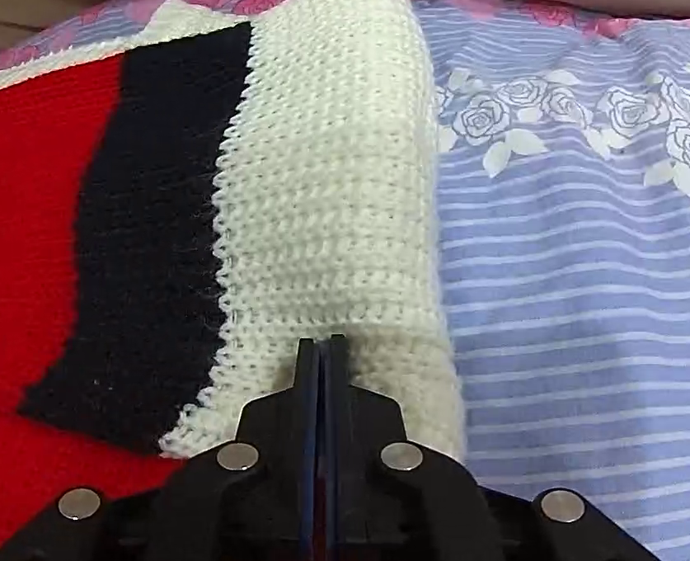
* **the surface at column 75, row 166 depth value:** 6.2 inches.
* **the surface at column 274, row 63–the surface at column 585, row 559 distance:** 6.0 inches.
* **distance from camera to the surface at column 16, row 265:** 5.8 inches.
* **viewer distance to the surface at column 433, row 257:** 4.7 inches.
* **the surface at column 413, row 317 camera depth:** 4.4 inches.
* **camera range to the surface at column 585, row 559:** 2.3 inches.
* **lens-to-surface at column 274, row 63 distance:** 5.9 inches.
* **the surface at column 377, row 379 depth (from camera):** 4.3 inches.
